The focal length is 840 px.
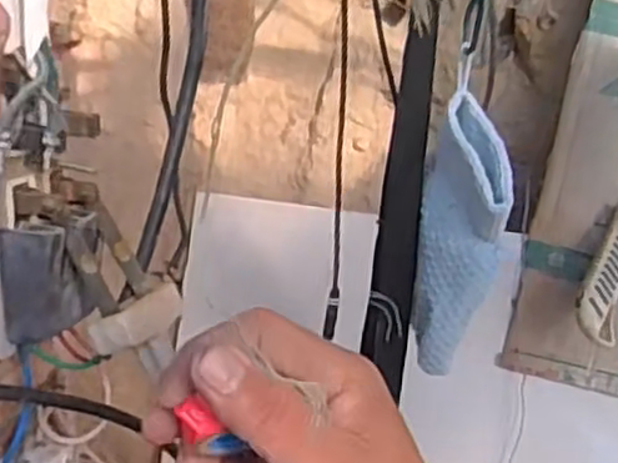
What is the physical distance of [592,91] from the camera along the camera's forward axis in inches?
30.25

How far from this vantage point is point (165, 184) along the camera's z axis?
46.3cm

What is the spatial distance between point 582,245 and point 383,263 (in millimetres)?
324

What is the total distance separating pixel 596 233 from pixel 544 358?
0.423ft

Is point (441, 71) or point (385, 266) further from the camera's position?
point (441, 71)

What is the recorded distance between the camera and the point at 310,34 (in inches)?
33.70

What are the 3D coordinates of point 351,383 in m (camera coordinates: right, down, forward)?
(0.018, 0.059, 0.322)

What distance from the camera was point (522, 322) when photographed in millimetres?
787

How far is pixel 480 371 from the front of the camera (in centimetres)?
79.7

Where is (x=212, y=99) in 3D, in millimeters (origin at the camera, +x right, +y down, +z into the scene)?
(-91, -132, 884)

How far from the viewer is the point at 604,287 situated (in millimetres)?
720

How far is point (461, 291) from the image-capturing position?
0.489 metres

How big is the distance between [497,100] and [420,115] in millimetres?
442

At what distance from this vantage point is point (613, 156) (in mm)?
766

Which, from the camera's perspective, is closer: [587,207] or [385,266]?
[385,266]

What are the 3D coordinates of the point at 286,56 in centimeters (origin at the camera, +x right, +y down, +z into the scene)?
(-1.6, -17.3, 86.5)

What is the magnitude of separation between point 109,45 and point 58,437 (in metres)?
0.511

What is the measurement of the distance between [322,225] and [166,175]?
379 millimetres

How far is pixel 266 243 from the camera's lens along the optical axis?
2.799 feet

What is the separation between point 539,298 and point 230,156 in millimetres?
341
